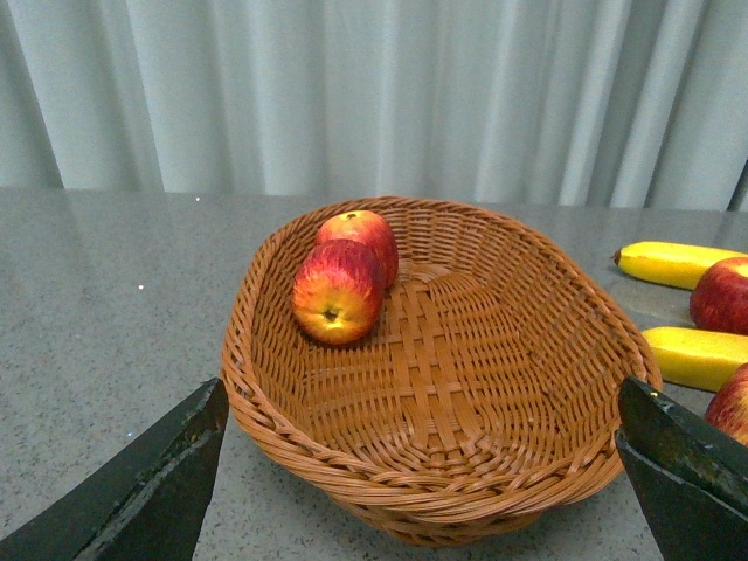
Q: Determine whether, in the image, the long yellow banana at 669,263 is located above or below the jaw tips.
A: Above.
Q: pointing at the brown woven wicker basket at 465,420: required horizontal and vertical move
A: 4.6 cm to the right; 13.6 cm down.
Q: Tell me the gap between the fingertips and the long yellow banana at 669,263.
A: 44.0 cm.
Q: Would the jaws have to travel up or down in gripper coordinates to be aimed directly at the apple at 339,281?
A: Down.
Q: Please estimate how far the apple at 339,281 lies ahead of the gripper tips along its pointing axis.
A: 19.1 cm.
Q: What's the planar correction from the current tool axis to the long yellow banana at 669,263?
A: 27.4 cm to the right; 13.2 cm down.
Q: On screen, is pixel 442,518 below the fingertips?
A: Yes.
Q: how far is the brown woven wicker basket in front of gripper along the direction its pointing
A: 12.1 cm.
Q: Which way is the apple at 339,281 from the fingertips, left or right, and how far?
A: 3.1 cm to the left.
